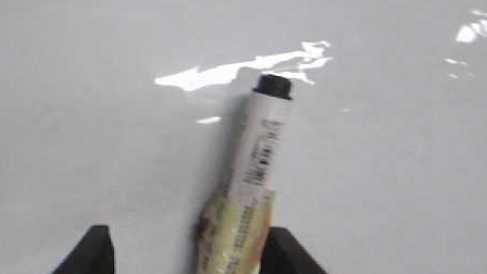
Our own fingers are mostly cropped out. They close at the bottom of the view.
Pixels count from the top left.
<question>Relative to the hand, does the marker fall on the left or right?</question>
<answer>right</answer>
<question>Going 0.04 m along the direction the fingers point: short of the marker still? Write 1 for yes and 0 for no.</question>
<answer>1</answer>
